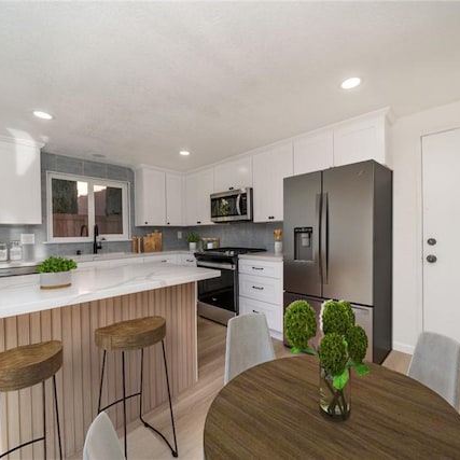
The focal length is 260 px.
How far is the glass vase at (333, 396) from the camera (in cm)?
80.4
